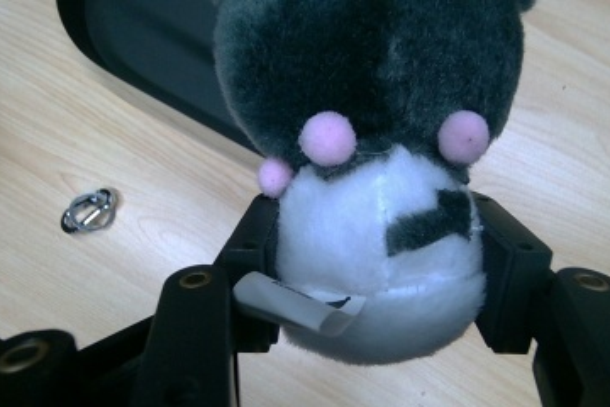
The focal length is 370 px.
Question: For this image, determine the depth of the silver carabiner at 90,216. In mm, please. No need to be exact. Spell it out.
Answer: Two hundred ninety-one millimetres

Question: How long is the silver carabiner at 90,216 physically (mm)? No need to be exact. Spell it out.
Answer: Forty-eight millimetres

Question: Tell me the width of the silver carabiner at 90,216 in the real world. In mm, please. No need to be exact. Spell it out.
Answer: Twenty-eight millimetres

